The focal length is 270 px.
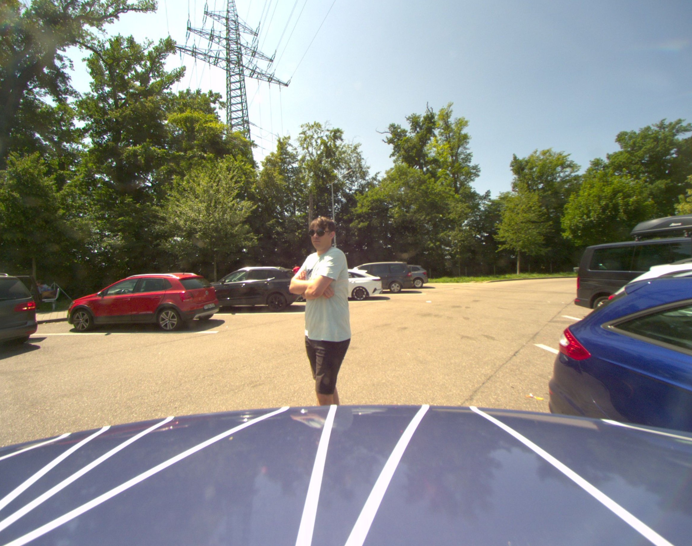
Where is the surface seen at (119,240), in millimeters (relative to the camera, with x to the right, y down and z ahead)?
(-17806, -2586, 20589)

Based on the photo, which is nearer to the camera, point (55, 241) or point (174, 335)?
point (174, 335)

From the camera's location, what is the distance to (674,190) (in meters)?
47.6

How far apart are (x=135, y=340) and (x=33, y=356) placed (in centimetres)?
171

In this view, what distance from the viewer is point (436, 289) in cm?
1736

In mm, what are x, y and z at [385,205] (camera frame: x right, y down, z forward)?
(4463, -7684, 31038)

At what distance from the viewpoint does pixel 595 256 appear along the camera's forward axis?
6987 mm

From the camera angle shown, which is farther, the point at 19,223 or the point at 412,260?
the point at 412,260

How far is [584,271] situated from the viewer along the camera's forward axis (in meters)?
7.24

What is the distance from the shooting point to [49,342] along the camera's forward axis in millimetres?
6434

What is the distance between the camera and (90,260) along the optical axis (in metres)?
17.9

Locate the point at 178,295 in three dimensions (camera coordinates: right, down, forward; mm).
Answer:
(-4258, 568, 6747)

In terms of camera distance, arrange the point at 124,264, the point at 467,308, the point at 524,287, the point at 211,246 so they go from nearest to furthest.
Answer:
the point at 467,308
the point at 211,246
the point at 524,287
the point at 124,264

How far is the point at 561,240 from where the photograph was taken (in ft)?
132

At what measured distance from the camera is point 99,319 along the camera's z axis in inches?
266

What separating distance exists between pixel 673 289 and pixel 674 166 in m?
68.3

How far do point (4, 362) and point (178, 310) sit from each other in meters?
3.05

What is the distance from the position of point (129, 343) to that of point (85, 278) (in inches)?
694

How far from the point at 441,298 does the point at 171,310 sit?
1084 centimetres

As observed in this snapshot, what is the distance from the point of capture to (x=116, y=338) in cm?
675

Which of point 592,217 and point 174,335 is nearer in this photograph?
point 174,335

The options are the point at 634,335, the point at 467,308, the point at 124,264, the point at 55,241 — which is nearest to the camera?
the point at 634,335

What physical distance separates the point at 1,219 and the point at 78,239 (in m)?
2.45
